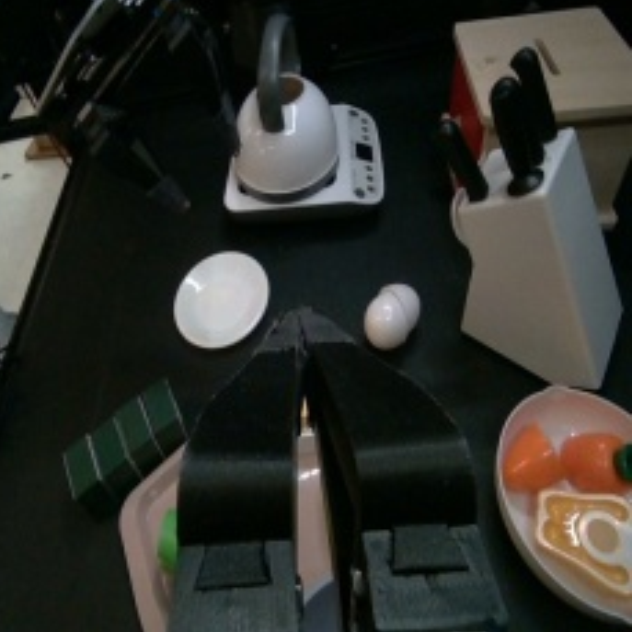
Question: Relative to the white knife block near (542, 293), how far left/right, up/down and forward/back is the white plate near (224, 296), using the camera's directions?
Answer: 26.1 centimetres left; 0.5 centimetres down; 12.5 centimetres forward

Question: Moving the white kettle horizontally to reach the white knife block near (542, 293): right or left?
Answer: right

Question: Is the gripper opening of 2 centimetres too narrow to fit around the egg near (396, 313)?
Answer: yes

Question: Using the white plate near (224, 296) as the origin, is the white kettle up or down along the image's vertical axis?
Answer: up

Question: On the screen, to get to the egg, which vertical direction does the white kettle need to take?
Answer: down

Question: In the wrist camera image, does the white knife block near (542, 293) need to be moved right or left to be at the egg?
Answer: left

